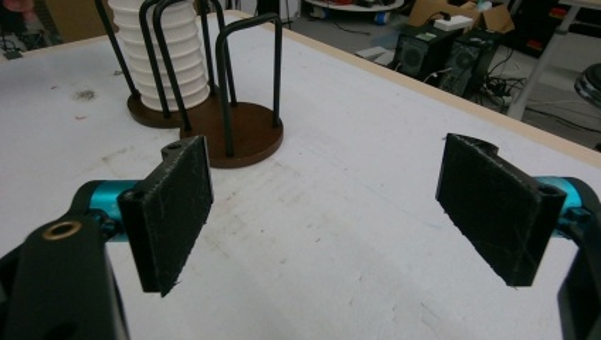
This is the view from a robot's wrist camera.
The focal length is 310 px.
How far back from the lens is the spot at pixel (505, 85) in centimeters?
around 177 cm
How far back from the lens is the spot at pixel (54, 135) in centimeters?
around 33 cm
How far back from the lens is the spot at pixel (566, 26) in centimeters?
around 131 cm
How far back from the lens is the spot at pixel (216, 279) in centimeters?
around 21 cm
How far back from the lens is the spot at pixel (525, 121) in centimeters?
around 159 cm
How far back from the lens is the spot at pixel (516, 24) in centimeters?
around 224 cm
In the actual world, the spot at pixel (216, 279) is how far from the spot at pixel (516, 24) in centimeters?
around 285 cm
